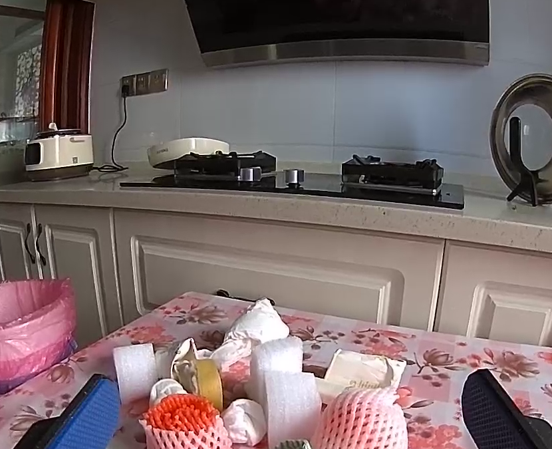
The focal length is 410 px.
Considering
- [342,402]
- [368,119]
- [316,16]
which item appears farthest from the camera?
[368,119]

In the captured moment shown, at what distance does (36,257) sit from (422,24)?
132.3 centimetres

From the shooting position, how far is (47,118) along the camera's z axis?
162.2cm

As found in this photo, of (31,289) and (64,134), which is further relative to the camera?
(64,134)

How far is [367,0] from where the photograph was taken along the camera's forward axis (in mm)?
986

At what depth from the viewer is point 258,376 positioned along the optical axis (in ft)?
1.371

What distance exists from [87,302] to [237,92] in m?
0.850

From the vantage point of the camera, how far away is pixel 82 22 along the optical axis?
1.620 metres

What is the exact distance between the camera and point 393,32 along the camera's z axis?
102.2 cm

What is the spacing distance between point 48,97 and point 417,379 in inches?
72.16

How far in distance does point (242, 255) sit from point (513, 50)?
0.962 meters

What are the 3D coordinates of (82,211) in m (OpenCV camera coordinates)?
(-0.507, -0.043, 0.998)

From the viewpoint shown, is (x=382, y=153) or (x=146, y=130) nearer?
(x=382, y=153)

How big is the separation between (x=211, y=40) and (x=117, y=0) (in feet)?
2.411

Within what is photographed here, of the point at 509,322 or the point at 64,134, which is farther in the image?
the point at 64,134

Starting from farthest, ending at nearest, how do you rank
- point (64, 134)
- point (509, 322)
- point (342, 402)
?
point (64, 134)
point (509, 322)
point (342, 402)

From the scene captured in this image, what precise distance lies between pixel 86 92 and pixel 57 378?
5.187 ft

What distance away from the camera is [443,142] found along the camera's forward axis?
3.691ft

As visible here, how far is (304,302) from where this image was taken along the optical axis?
763mm

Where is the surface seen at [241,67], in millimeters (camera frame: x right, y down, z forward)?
(-124, -551, 1366)

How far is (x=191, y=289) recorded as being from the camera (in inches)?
34.62

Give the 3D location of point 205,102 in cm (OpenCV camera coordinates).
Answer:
(-25.8, -44.8, 145.2)

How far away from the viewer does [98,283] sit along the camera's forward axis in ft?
3.363
